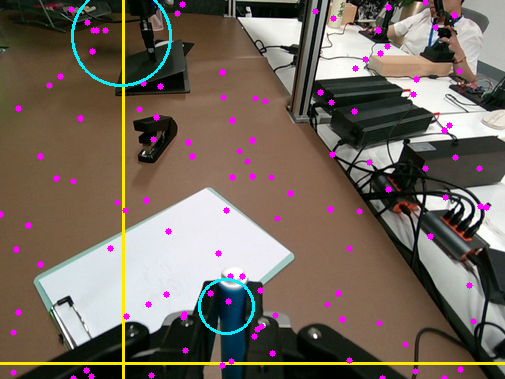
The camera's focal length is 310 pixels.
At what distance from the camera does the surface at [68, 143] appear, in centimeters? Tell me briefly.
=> The scene depth at the surface at [68, 143] is 67.8 centimetres.
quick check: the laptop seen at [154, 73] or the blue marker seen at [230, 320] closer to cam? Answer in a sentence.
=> For the laptop seen at [154, 73] versus the blue marker seen at [230, 320], closer to the camera is the blue marker.
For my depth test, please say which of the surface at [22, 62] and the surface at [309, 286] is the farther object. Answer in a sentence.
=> Looking at the surface at [22, 62] and the surface at [309, 286], the one further back is the surface at [22, 62].
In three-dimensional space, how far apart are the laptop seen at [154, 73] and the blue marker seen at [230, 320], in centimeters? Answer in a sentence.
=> The Euclidean distance from the laptop seen at [154, 73] to the blue marker seen at [230, 320] measures 96.8 centimetres.
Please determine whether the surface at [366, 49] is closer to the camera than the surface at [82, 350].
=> Nope.
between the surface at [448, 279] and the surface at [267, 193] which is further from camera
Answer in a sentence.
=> In this photo, of the surface at [448, 279] and the surface at [267, 193], the more distant one is the surface at [267, 193].
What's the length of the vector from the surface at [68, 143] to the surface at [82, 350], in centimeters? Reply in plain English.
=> Straight-line distance, the surface at [68, 143] to the surface at [82, 350]: 69.8 centimetres.
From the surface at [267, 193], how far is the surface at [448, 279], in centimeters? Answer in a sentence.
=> distance from the surface at [267, 193] to the surface at [448, 279] is roughly 33.2 centimetres
